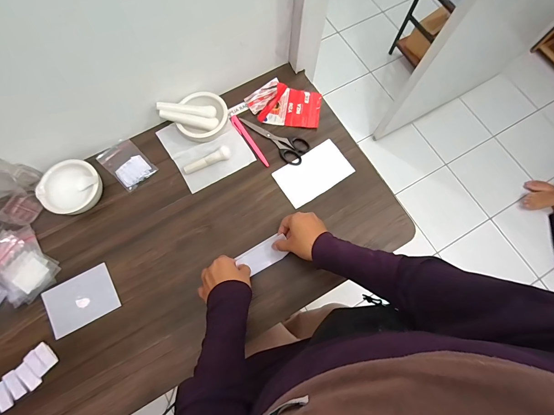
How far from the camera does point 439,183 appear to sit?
4.709 ft

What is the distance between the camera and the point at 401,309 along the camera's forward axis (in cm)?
35.1

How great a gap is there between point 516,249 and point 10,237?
170.9 centimetres

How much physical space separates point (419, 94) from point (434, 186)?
17.40 inches

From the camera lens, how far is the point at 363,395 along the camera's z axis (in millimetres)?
202

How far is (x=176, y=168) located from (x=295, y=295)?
33.0 cm

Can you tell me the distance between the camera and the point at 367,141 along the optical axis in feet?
4.795

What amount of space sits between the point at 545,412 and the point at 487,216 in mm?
1473

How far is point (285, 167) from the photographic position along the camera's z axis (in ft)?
1.913

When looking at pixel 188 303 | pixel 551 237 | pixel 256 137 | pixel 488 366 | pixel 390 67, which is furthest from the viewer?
pixel 390 67

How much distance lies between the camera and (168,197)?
565 millimetres

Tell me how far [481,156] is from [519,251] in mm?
462

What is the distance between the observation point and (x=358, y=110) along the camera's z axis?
148.0 cm

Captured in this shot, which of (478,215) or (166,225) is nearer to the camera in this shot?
(166,225)

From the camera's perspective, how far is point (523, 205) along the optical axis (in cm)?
135.4

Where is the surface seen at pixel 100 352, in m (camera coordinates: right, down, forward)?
(-0.288, 0.236, 0.489)

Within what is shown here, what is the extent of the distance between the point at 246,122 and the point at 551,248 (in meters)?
1.473

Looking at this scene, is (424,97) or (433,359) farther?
(424,97)

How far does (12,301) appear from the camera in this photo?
0.503 meters

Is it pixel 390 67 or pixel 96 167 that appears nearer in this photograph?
pixel 96 167

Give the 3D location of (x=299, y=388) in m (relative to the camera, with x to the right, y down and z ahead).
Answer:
(0.018, 0.151, 0.249)

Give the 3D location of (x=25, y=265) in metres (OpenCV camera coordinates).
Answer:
(-0.436, 0.100, 0.519)

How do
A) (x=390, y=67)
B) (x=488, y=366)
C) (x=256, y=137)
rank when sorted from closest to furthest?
(x=488, y=366), (x=256, y=137), (x=390, y=67)
